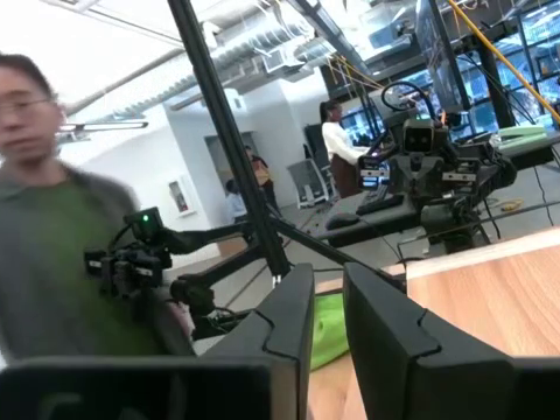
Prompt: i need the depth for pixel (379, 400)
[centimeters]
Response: 7.5 centimeters

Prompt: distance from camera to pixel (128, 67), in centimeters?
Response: 444.4 centimeters

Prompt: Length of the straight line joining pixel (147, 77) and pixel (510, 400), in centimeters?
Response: 533.8 centimeters

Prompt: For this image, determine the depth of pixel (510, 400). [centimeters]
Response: 3.7 centimeters

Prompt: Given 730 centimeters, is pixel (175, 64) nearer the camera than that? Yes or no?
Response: yes

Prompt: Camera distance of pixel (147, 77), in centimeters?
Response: 481.7 centimeters

